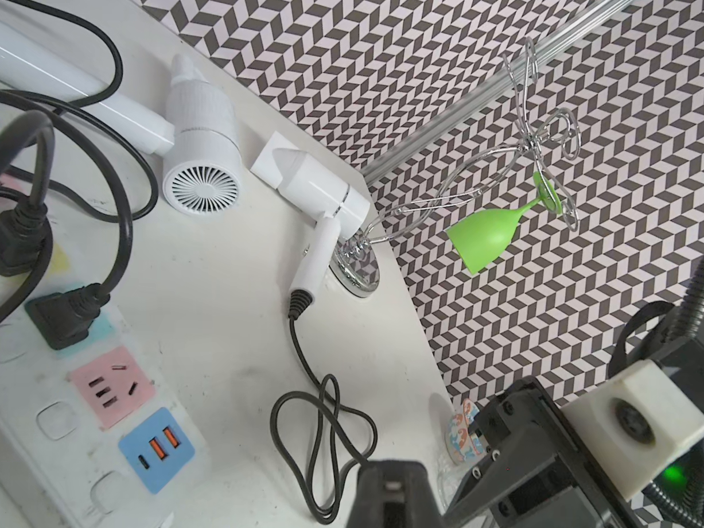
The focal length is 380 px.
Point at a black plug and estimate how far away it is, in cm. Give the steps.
Position in the image: (62, 314)
Edge pixels: (65, 292), (78, 342)
Span in pixels = √((78 - 65)² + (342 - 292)²) = 52 px
True span ≈ 2.7 cm
Depth = focal length × true span / span in pixels = 380 × 2.7 / 52 = 19.7 cm
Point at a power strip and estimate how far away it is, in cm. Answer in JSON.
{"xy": [74, 419], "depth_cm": 19.8}
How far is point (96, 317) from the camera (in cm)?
20.8
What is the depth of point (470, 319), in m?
0.85
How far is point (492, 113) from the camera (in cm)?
90.6
